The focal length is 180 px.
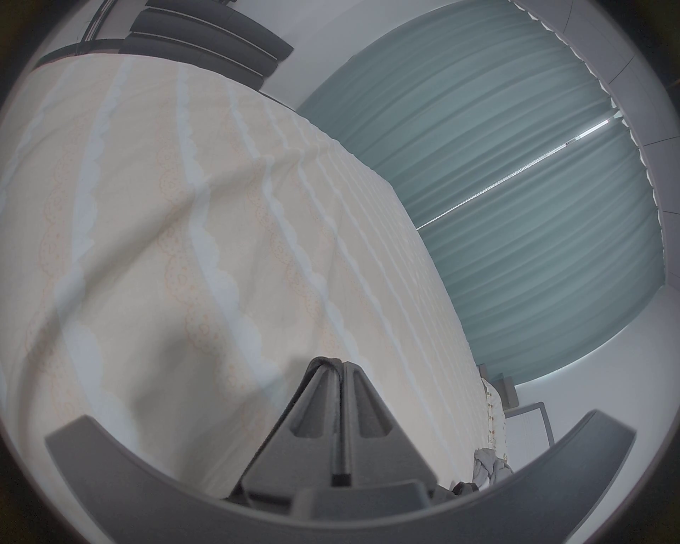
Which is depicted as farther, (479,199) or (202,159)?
(479,199)

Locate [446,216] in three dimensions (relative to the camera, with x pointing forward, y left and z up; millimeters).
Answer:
(1153, -757, 388)

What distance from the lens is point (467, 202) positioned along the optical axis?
1.07 m

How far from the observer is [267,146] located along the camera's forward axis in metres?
0.19

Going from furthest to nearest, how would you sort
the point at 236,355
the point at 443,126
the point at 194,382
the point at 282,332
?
the point at 443,126 → the point at 282,332 → the point at 236,355 → the point at 194,382

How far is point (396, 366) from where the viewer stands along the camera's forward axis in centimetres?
19.0

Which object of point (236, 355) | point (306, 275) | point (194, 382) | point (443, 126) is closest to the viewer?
point (194, 382)

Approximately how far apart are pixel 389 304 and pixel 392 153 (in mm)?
1412

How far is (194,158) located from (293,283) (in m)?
0.13

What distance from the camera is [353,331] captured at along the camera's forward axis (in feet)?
0.52

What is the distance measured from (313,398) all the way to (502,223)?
1.51m

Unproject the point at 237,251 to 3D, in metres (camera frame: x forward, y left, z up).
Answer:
(0.109, 0.065, 0.013)

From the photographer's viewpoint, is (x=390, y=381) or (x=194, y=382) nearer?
(x=194, y=382)

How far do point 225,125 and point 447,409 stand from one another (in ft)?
1.77

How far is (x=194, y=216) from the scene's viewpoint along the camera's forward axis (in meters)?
0.09

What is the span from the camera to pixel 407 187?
1.23 m

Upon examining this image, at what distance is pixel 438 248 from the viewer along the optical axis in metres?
1.22

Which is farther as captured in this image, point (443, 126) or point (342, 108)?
point (342, 108)

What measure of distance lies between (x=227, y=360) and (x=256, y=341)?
0.77 inches

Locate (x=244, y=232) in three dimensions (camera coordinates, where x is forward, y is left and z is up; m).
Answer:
(0.120, 0.066, 0.028)

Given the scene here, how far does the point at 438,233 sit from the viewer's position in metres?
1.20

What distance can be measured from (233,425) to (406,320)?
256 mm

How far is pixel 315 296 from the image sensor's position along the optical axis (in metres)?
0.14
